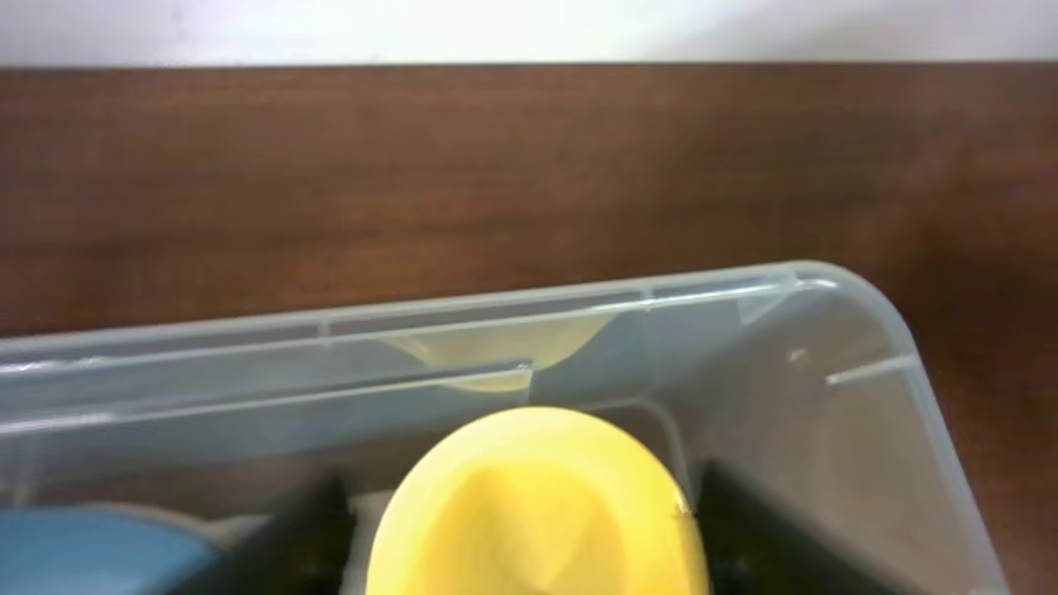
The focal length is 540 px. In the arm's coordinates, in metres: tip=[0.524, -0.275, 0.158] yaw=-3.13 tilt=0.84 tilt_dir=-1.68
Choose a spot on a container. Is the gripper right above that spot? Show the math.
Container: at (748, 364)
Spot straight below the gripper: (484, 500)
Gap right in the picture ≈ 0.089 m
Gap up in the picture ≈ 0.045 m
Picture right, in the arm's axes = (cos(yaw), sin(yaw)) = (cos(-3.13), sin(-3.13)) = (-1.000, -0.012)
Picture up, in the arm's axes = (-sin(yaw), cos(yaw)) = (0.012, -1.000)
Move = gap right × picture right + gap up × picture up = 0.089 × (-1.000, -0.012) + 0.045 × (0.012, -1.000) = (-0.088, -0.046) m
Target = tip + move = (0.524, -0.275) + (-0.088, -0.046) = (0.436, -0.321) m
Distance to move = √((-0.088)² + (-0.046)²) = 0.099 m
Lined up (within 0.02 m)? 0.099 ≥ 0.02, so no
